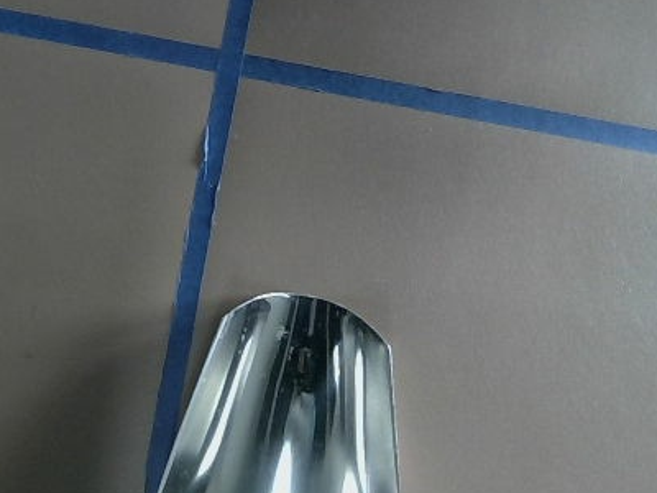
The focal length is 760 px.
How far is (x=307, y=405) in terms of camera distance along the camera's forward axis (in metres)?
0.302

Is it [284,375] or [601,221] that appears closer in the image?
[284,375]

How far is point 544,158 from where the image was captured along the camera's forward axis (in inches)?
13.24

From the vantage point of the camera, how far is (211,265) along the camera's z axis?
321 mm

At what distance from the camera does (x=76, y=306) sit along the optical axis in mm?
315

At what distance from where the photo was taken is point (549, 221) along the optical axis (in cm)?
33.7

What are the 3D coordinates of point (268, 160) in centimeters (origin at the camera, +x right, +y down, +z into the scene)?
(-2.6, -3.7, 32.3)

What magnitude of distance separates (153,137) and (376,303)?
0.119m

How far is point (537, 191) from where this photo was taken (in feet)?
1.103

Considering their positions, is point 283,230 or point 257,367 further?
point 283,230

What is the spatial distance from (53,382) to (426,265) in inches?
6.57

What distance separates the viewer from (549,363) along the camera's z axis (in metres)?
0.339

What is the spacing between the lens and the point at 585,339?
13.40 inches

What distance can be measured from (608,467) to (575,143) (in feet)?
0.468

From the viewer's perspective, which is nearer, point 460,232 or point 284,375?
point 284,375

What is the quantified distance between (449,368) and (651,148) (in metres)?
0.130

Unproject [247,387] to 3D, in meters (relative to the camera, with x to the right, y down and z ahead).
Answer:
(-0.032, 0.056, 0.301)

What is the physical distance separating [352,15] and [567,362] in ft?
0.580

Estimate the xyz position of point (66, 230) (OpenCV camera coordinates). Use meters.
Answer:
(-0.111, -0.007, 0.314)

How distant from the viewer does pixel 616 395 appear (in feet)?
1.123

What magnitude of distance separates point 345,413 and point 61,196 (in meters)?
0.149
